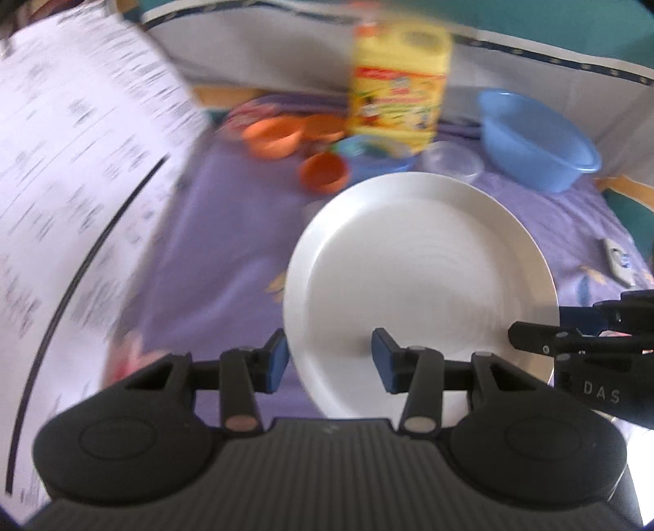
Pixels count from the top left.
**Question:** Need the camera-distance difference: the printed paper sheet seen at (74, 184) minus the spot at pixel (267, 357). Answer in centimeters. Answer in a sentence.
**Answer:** I'd say 17.9 cm.

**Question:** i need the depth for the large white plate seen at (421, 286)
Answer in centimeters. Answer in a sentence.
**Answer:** I'd estimate 17.9 cm.

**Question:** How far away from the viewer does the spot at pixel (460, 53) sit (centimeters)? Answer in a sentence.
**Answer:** The camera is 47.0 cm from the spot at pixel (460, 53).

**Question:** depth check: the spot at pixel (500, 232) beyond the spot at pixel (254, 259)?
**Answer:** nope

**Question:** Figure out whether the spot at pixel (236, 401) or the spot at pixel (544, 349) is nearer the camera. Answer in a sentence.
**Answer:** That's the spot at pixel (236, 401).

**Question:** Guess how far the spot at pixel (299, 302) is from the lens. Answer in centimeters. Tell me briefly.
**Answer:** Roughly 17.0 cm from the viewpoint.

